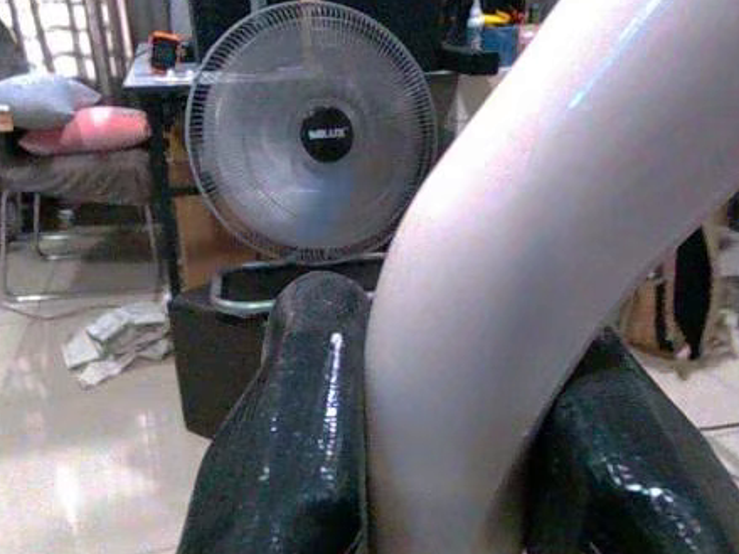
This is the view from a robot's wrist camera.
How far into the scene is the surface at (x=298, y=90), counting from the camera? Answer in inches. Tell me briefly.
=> Depth: 42.7 inches.
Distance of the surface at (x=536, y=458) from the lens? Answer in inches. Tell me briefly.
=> Approximately 2.7 inches.
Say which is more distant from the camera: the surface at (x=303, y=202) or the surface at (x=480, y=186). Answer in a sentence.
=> The surface at (x=303, y=202) is further away.
